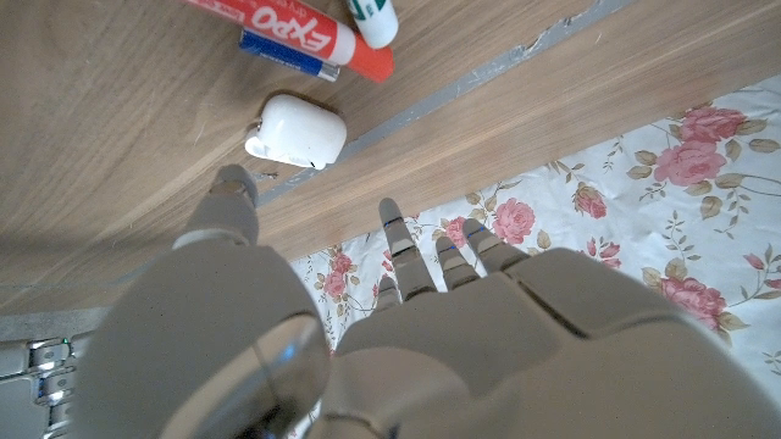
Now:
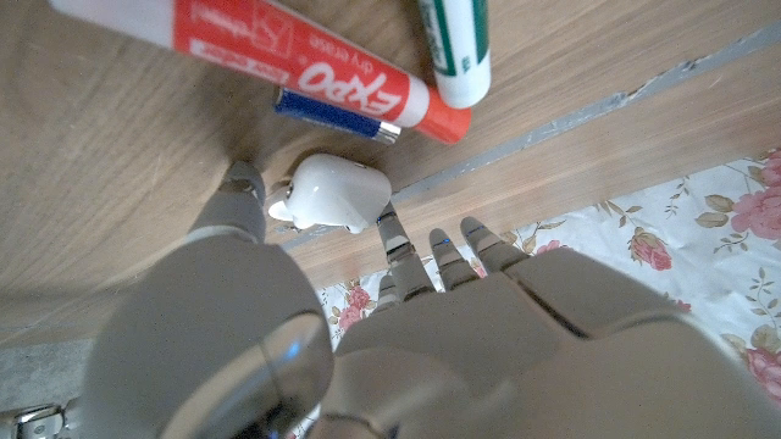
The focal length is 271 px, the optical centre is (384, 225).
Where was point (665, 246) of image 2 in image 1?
[602, 197]
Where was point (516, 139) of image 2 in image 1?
[447, 88]
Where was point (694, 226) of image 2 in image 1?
[626, 178]
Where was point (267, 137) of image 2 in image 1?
[238, 76]
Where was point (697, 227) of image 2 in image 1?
[628, 179]
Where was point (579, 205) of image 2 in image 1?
[532, 164]
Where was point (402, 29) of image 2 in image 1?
out of view
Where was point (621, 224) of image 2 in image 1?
[567, 181]
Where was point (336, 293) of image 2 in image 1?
[320, 260]
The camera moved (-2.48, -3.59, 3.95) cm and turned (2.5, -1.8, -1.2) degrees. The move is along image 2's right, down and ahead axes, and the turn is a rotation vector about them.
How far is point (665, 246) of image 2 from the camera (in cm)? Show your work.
Same point in image 1: (602, 197)
Lens distortion: small
With the camera's turn undone = (602, 197) rotated by (-2.5, 1.8, 1.2) degrees = (616, 213)
Shift in x = 616 - 665 = -49 px
Pixels from centre = 616 - 384 = 232 px
Depth = (focal length * move right - pixels from centre * move ahead) / shift = (271 * (-2.48) - 232 * 3.95) / (-49) = (-672.08 - 916.4) / (-49) = -1588.48 / (-49) = 32.4 cm
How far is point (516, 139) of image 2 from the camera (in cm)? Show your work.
Same point in image 1: (447, 88)
Lens distortion: small, but non-square pixels can throw off triangulation
Estimated depth: about 16.3 cm
